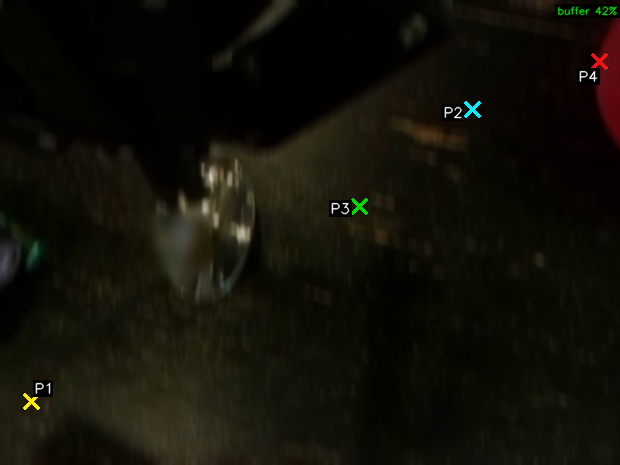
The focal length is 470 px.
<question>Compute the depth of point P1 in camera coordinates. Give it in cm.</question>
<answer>19.2 cm</answer>
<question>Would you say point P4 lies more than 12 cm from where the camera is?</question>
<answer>yes</answer>
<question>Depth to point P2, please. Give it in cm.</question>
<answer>21.7 cm</answer>
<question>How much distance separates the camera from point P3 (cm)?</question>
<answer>20.8 cm</answer>
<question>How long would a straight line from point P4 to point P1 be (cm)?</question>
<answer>28.1 cm</answer>
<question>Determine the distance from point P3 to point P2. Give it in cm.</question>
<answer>6.7 cm</answer>
